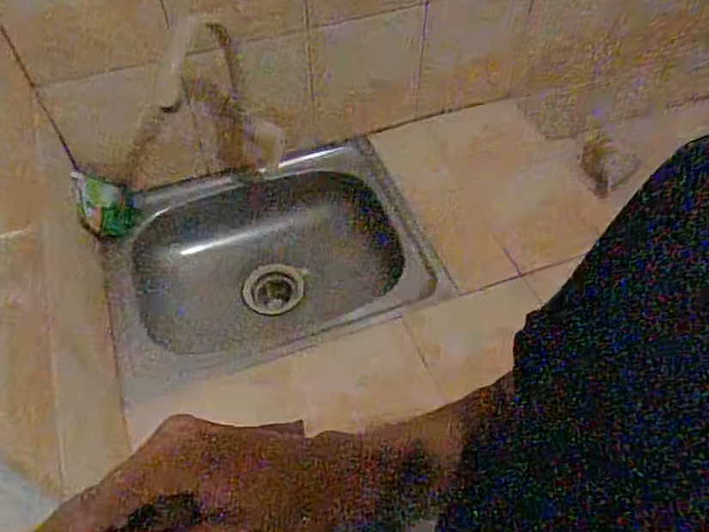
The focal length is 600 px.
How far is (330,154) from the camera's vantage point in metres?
1.058

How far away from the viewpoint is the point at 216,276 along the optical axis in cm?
106.1

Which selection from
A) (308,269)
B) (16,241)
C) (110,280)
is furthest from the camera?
(308,269)

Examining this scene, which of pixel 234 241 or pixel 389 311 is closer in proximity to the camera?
pixel 389 311

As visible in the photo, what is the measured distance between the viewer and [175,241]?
102.1cm

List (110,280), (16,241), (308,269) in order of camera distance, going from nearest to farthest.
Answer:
(16,241) → (110,280) → (308,269)

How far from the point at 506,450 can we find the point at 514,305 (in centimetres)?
45.3

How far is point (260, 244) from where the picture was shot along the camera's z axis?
3.502ft

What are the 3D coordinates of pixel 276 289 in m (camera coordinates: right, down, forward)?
(-0.140, 0.043, 1.085)

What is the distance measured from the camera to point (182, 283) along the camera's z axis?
104.5 cm

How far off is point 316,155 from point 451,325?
0.392 m

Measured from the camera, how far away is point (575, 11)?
814 millimetres

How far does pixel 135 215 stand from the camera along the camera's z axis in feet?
3.196

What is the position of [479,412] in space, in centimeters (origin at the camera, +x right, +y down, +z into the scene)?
(10.1, 11.9, 48.7)

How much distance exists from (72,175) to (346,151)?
0.445 metres

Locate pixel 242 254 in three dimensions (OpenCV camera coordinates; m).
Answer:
(-0.198, -0.020, 1.062)

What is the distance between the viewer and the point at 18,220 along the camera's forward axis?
2.922 feet

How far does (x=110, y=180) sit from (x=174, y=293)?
0.216 metres

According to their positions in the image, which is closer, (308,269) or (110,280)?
(110,280)

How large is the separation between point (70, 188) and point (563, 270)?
0.748 m

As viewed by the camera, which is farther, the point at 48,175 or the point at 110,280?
the point at 110,280

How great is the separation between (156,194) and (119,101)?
0.180 metres

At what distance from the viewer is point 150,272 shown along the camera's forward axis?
1019 millimetres
